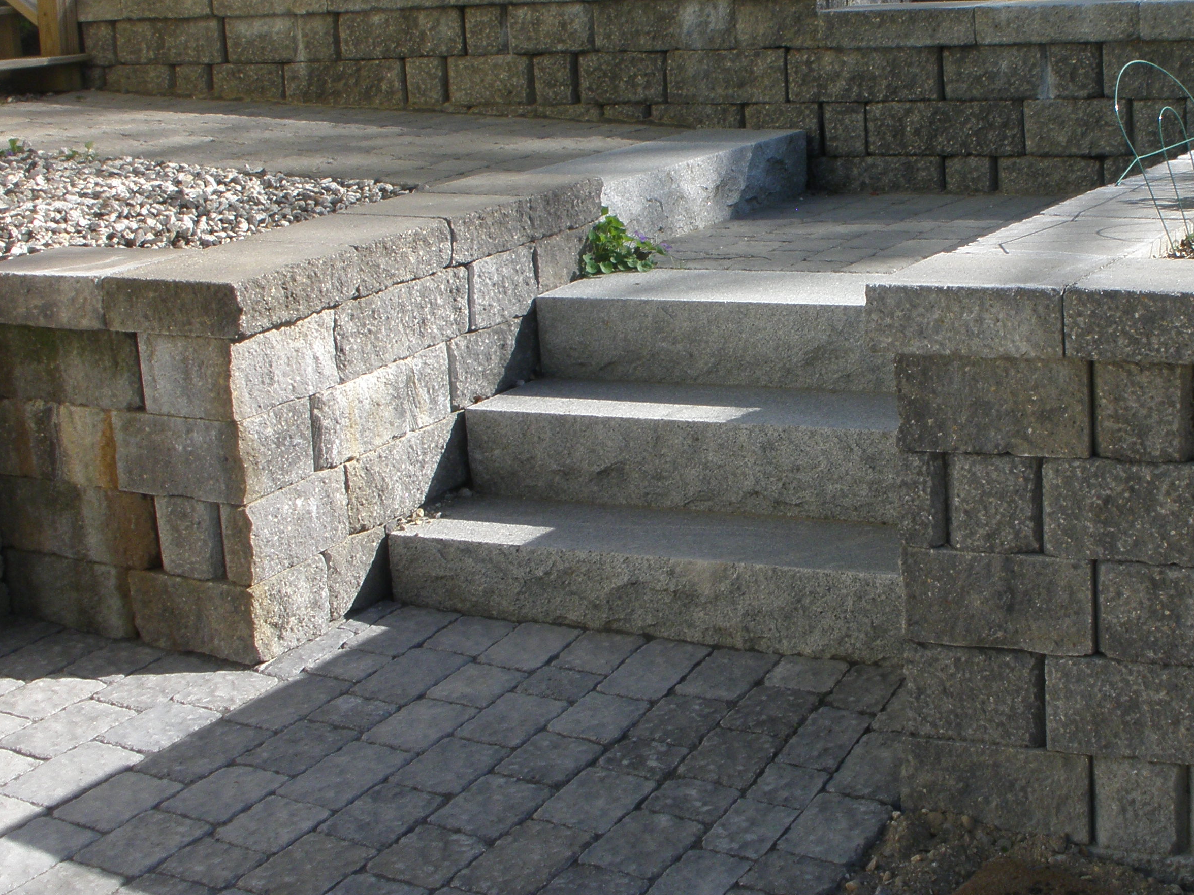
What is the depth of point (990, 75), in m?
5.756
